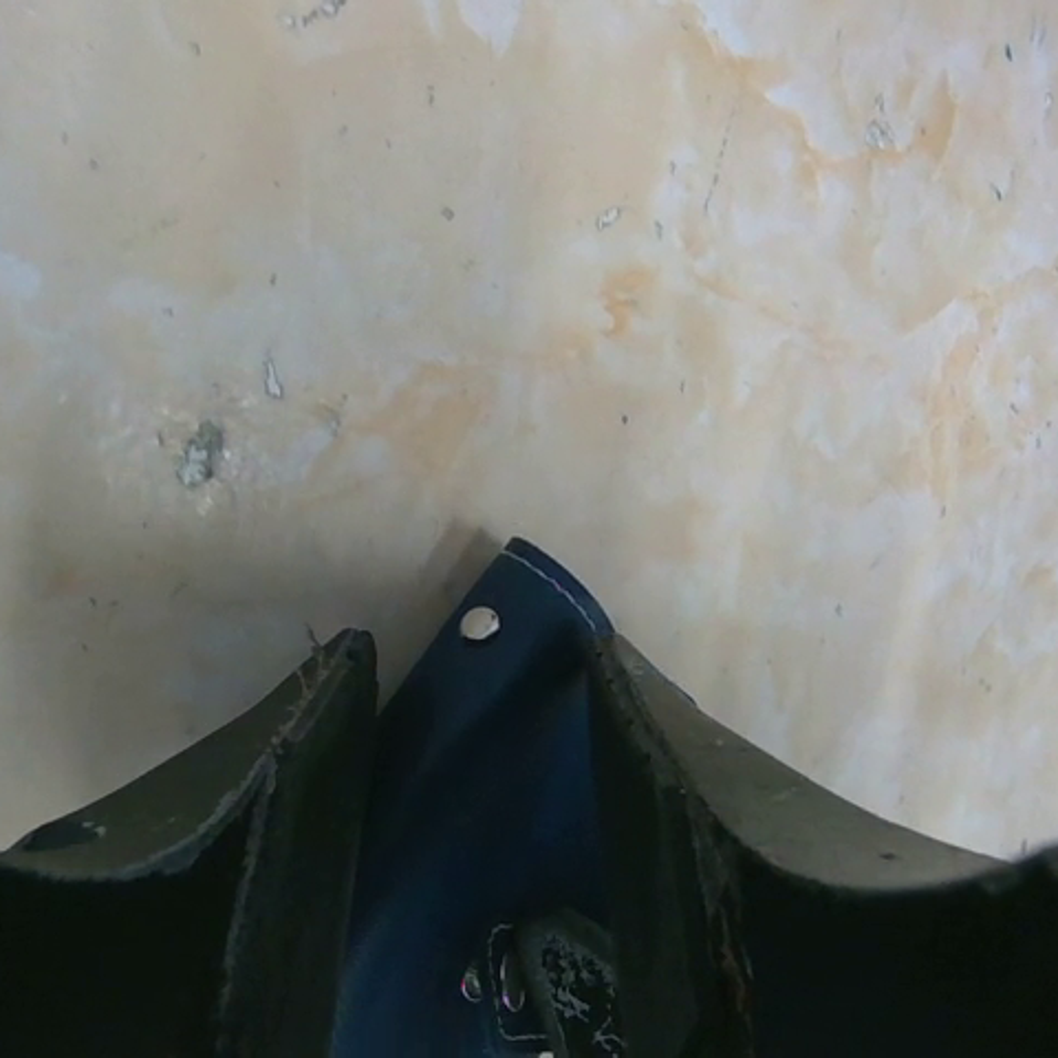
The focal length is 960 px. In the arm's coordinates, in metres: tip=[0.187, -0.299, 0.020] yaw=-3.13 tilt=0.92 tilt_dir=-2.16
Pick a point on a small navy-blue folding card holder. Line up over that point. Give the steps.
Small navy-blue folding card holder: pixel (492, 750)
Where the gripper would land: (471, 653)
Error right in the image ~ 0.002 m
Error up in the image ~ -0.015 m
Image right, in the arm's axes = (cos(yaw), sin(yaw)) = (cos(-3.13), sin(-3.13)) = (-1.000, -0.012)
Image up, in the arm's axes = (-sin(yaw), cos(yaw)) = (0.012, -1.000)
Move = error right * image right + error up * image up = 0.002 * (-1.000, -0.012) + (-0.015) * (0.012, -1.000) = (-0.002, 0.015) m
Target = tip + move = (0.187, -0.299) + (-0.002, 0.015) = (0.185, -0.284) m
Length of the move = sqrt((-0.002)**2 + 0.015**2) = 0.015 m
Already lined up (within 0.02 m)? 0.015 < 0.02, so yes
